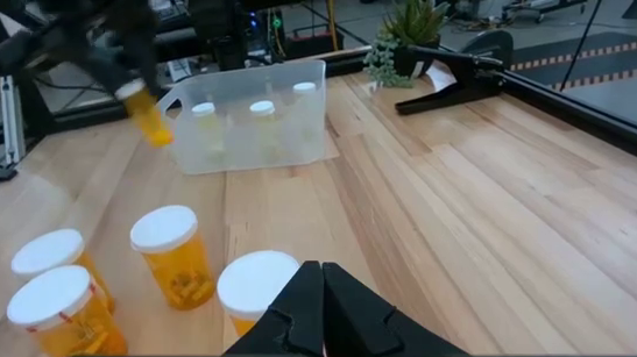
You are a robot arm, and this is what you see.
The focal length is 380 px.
Question: Suppose the white cap at <253, 279> got nudged directly toward the bottle cap at <51, 251>. Would it move to the left or right in the image?
Answer: left

Question: If the column index for the white cap at <253, 279> were accidentally copied from the bottle cap at <51, 251>, would it be too large or too small, with columns numbered left to right?
Answer: too small

